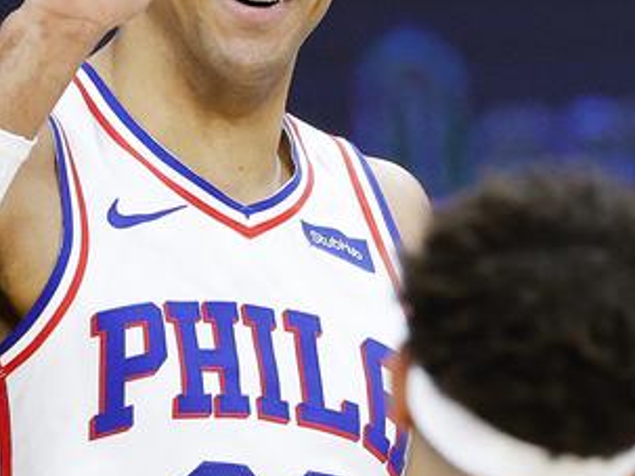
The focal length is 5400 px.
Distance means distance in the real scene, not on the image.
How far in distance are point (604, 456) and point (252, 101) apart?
2.83 metres

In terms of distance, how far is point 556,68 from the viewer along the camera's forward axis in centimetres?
1214

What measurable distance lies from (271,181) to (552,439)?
2.90m

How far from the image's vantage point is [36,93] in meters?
6.02

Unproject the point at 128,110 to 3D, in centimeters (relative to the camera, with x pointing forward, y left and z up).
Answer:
(710, 25, 17)

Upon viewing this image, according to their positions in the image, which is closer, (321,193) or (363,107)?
(321,193)

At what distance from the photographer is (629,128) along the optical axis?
39.6 feet

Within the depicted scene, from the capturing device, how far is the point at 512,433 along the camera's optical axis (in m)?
4.39

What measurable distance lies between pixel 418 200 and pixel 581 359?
10.7ft

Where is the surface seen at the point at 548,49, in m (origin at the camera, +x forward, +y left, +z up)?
(12.17, -0.52, 0.42)

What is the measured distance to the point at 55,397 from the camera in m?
6.50

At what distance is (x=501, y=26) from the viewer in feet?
39.9

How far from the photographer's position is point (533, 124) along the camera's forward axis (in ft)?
39.5

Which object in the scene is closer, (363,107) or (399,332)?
(399,332)

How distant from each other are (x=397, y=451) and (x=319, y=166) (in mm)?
721

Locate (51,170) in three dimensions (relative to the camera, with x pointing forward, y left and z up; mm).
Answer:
(6739, 333, 84)

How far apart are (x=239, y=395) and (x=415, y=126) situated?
17.7 feet

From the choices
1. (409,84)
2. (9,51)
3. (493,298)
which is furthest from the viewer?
(409,84)

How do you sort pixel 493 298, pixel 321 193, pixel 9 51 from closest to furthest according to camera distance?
pixel 493 298, pixel 9 51, pixel 321 193

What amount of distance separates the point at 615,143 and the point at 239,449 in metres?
5.58

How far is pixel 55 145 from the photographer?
268 inches

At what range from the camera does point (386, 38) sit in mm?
12107

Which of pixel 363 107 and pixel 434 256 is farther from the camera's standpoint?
pixel 363 107
